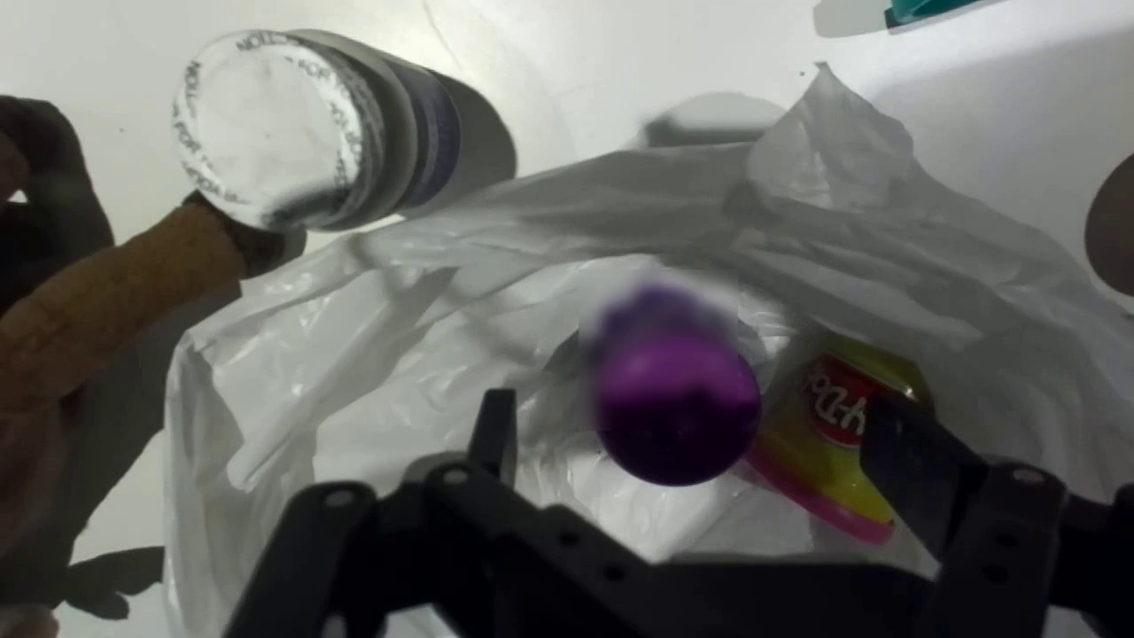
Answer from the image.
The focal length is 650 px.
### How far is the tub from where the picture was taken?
Estimated at 170 mm.

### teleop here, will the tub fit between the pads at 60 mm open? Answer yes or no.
Yes.

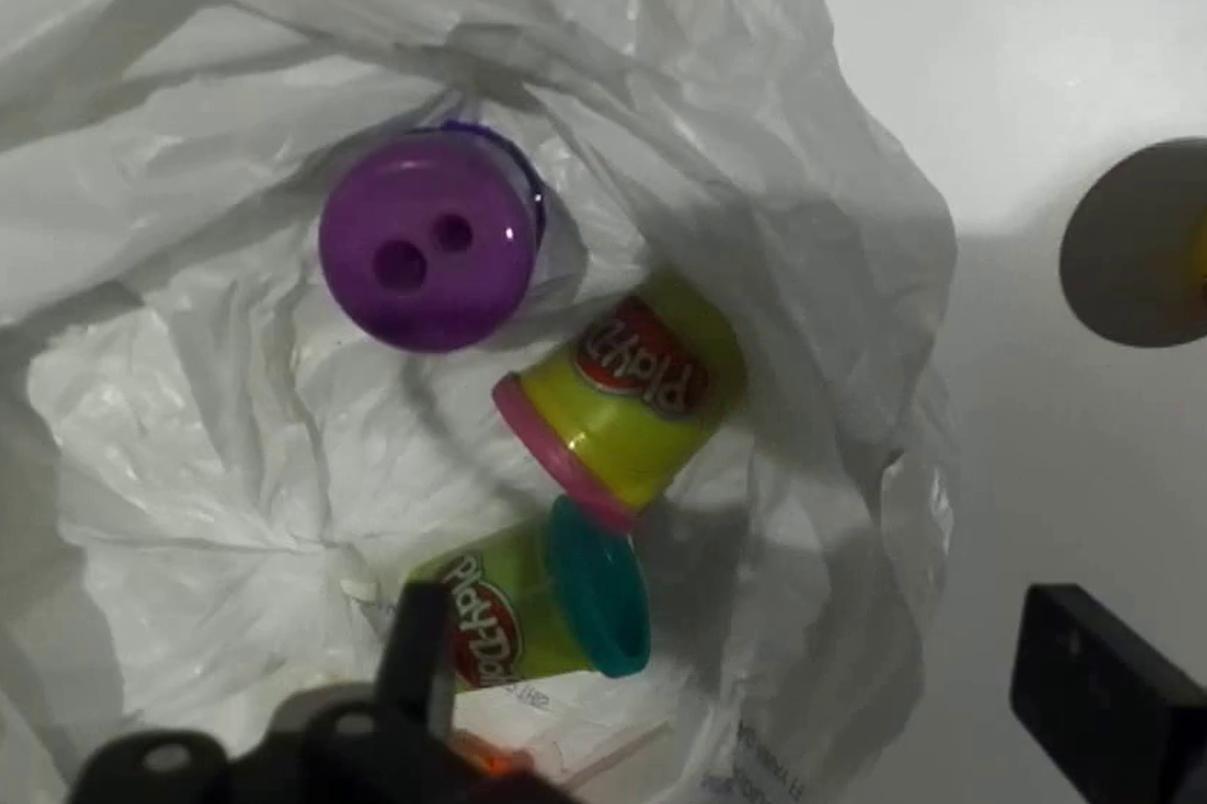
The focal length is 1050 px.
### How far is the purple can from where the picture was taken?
Estimated at 218 mm.

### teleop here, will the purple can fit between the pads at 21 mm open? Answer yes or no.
No.

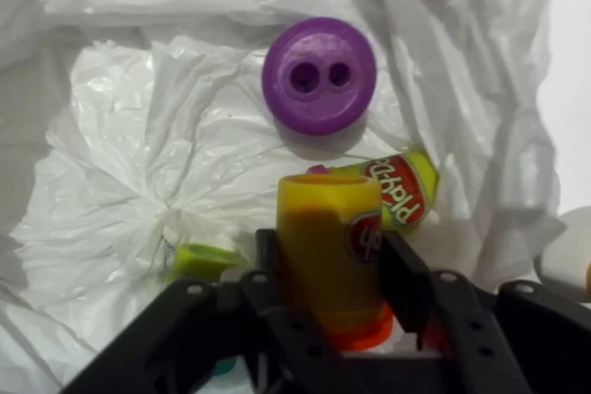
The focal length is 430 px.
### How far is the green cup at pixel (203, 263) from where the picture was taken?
Estimated at 209 mm.

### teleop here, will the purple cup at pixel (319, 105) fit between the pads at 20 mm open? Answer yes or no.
No.

